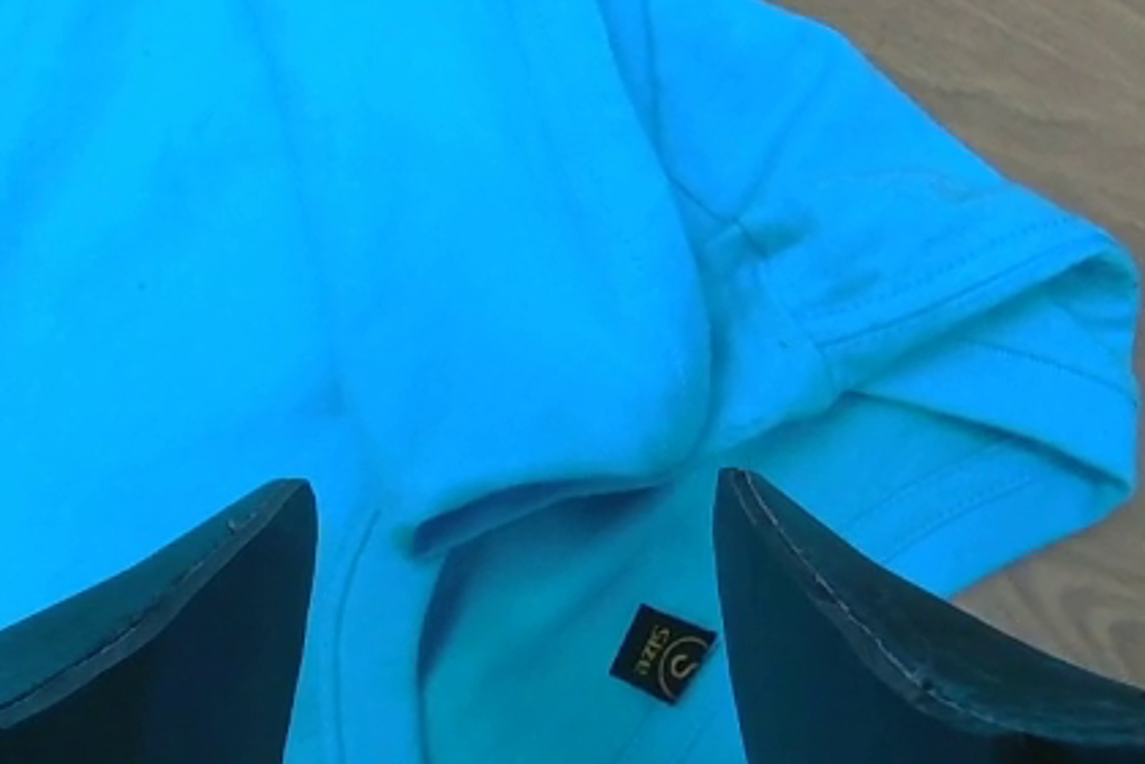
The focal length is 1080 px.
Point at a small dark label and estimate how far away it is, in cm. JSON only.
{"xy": [662, 653], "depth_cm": 22.2}
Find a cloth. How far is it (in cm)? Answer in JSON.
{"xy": [197, 110], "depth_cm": 24.1}
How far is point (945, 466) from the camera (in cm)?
22.2
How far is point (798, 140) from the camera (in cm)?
22.7
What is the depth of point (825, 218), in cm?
22.1
